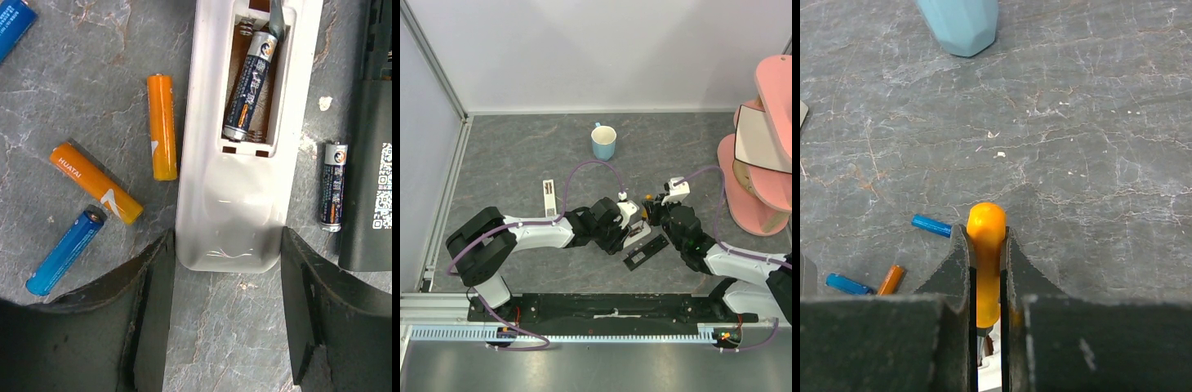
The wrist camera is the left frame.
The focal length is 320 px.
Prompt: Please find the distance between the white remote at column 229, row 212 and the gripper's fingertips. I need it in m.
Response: Roughly 0.017 metres

